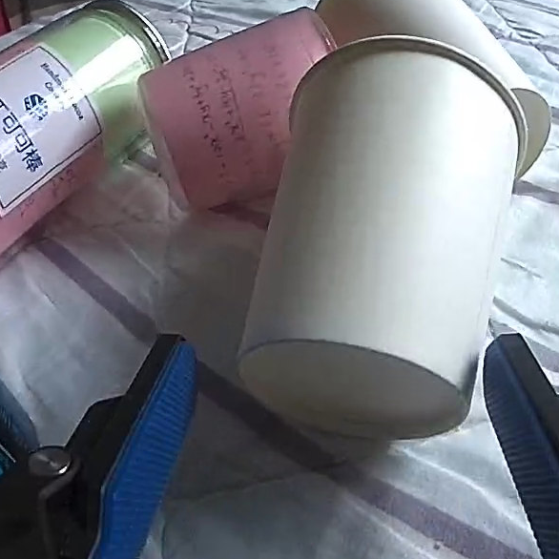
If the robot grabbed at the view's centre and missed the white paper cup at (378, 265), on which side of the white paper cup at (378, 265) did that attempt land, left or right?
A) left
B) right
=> A)
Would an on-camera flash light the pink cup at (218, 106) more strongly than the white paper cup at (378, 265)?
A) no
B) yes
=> A)
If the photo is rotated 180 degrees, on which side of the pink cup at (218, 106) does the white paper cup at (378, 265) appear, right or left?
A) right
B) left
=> B)
